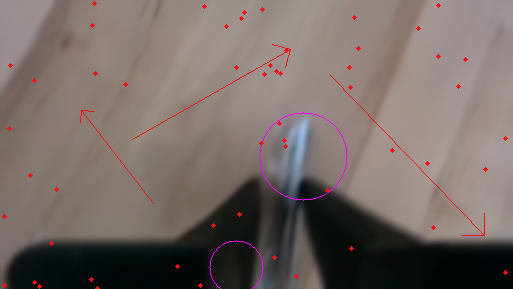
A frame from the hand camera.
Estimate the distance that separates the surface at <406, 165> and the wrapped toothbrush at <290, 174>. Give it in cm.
approx. 6.1 centimeters
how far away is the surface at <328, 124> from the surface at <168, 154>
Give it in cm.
approx. 6.9 centimeters
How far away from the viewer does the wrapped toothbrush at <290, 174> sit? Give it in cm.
approx. 11.1 centimeters
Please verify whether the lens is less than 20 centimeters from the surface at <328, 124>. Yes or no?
yes
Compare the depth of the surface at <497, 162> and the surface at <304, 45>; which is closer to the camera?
the surface at <304, 45>
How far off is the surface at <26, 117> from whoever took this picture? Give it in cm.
approx. 8.9 centimeters
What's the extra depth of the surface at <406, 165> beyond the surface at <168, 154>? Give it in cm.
approx. 2.7 centimeters
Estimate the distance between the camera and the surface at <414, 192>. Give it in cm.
approx. 12.8 centimeters
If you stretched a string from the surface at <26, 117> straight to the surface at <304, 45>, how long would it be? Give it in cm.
approx. 10.9 centimeters
